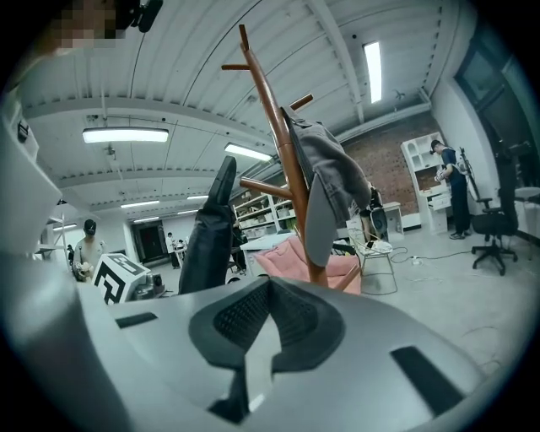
Query: The grey jacket at [329, 194] further away than pixel [354, 251]?
Result: no
Query: From the camera, how far is pixel [275, 201]?
Result: 149.9 inches
Query: How far away from the viewer does pixel [303, 137] sit?
Result: 6.3 inches
